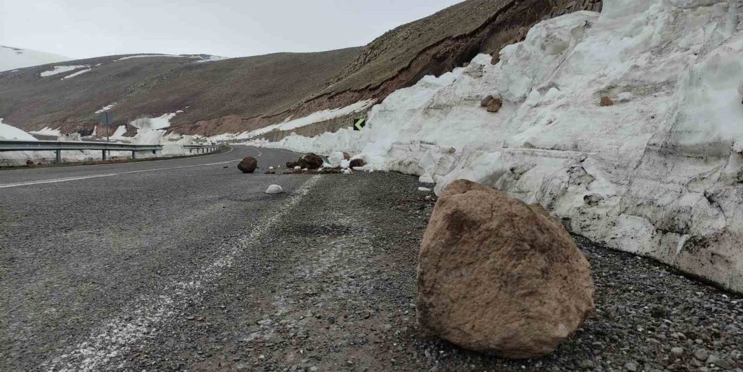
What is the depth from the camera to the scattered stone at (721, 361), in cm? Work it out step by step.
Opposite edges: (707, 357), (732, 366)
Actual size across the view ≈ 11.1 cm
Size in the image = √((732 - 707)² + (366 - 357)²) = 27 px
Focal length ≈ 410 px
Distance = focal length × actual size / size in the image = 410 × 11.1 / 27 = 168.6 cm
